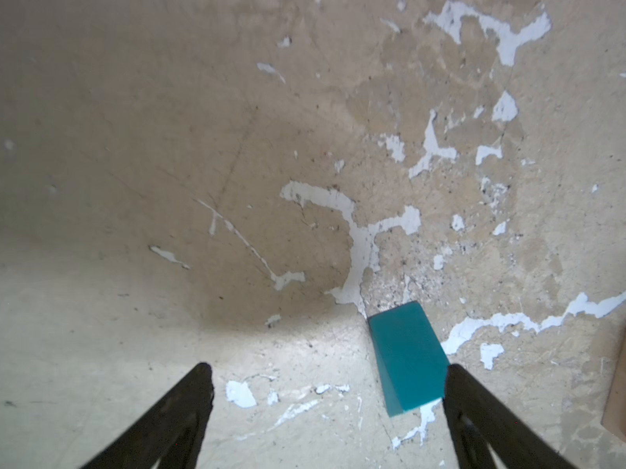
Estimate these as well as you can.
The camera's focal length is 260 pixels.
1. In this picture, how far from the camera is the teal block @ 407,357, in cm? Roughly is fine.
~12 cm
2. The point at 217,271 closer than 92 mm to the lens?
no
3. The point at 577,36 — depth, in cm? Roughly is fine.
~13 cm
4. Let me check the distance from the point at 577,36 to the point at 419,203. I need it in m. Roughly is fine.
~0.12 m
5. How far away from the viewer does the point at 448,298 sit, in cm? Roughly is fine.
~14 cm
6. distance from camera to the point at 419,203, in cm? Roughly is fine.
~13 cm
